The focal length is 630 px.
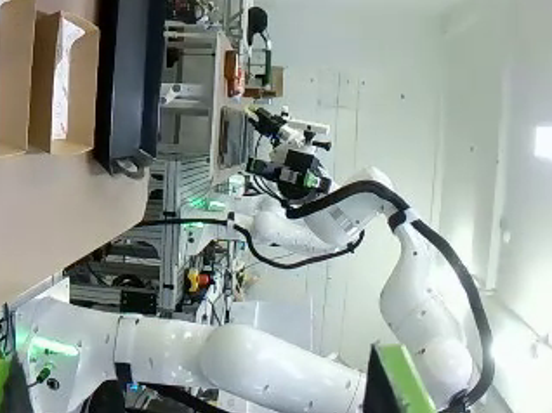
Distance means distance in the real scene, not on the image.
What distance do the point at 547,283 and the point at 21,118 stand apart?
3342 millimetres

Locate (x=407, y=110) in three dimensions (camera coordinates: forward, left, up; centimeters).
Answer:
(510.9, -109.6, 78.1)

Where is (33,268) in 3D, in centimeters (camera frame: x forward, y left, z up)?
(62.5, 25.2, -6.8)

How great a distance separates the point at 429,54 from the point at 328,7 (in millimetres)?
917

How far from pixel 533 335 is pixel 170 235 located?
217.8cm

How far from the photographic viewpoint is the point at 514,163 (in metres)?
3.92

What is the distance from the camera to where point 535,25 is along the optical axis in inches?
142.29

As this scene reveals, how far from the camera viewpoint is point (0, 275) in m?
0.54

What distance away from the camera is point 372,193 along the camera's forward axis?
1133 mm

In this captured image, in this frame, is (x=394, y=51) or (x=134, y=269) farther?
(x=394, y=51)

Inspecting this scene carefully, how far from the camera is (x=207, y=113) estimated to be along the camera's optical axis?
9.865ft

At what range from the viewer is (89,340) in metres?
0.97

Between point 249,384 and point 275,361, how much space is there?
0.05m

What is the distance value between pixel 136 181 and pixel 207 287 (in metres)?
1.88

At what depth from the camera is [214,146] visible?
2.52m

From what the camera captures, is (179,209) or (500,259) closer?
(179,209)

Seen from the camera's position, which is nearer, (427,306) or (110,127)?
(110,127)

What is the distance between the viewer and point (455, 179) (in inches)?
194.39

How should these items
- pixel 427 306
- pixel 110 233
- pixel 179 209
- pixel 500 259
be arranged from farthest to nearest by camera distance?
pixel 500 259 > pixel 179 209 > pixel 427 306 > pixel 110 233

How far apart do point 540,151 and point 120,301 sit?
2.53 m

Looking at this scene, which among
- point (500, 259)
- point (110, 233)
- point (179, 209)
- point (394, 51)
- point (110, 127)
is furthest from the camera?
point (394, 51)

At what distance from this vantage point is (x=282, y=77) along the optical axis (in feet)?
16.55

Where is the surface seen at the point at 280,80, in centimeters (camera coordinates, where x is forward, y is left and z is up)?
(504.3, -4.5, 101.7)
